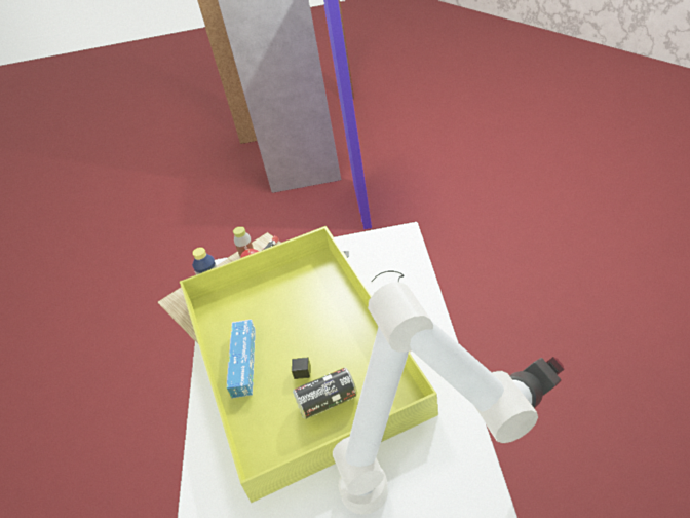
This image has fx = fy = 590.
1. Report the depth value at the can located at (324, 393). [m] Number only.
1.19
2. Which of these is closer to the viewer: the surface at (370, 347) or the bottle located at (241, 241)?
surface at (370, 347)
3. Depth to the block located at (301, 368), please. [m] Number only.
1.28
4. Could you estimate how far the box located at (241, 359) is from the camera (m)? Number only.
1.32
5. Quick one: the surface at (201, 285) or the surface at (462, 279), which is farther out from the camera?
surface at (462, 279)
6. Tell me how far into the scene the surface at (308, 278) sits, measured from the camera. [m] Number only.
1.54
7. Determine whether the surface at (278, 359) is located at a distance greater than 0.8 metres from the camera.
Yes.
8. Estimate the distance from the camera to the surface at (305, 340). [m] Number only.
1.38
